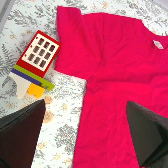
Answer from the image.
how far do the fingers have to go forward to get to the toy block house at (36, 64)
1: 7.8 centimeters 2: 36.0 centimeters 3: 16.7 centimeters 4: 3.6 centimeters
3
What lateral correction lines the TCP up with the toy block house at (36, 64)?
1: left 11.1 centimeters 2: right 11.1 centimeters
1
